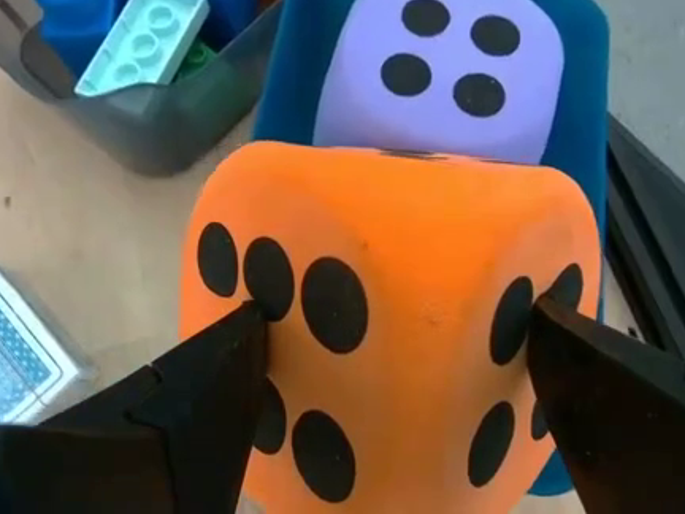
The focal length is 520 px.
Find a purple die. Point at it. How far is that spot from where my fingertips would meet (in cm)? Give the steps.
Where the fingertips would meet: at (394, 318), depth ≈ 10.9 cm
Purple die: at (443, 80), depth ≈ 16.9 cm
Ahead = object depth − fingertip depth = 16.9 − 10.9 = 6.0 cm
Right of the fingertips ≈ 2.2 cm
Down from the fingertips ≈ -6.8 cm
Straight-line distance = √(ahead² + right² + down²) = √(6.0² + 2.2² + (-6.8)²) = 9.3 cm
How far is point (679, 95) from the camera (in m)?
1.25
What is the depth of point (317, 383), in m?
0.09
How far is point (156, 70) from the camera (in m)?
0.23
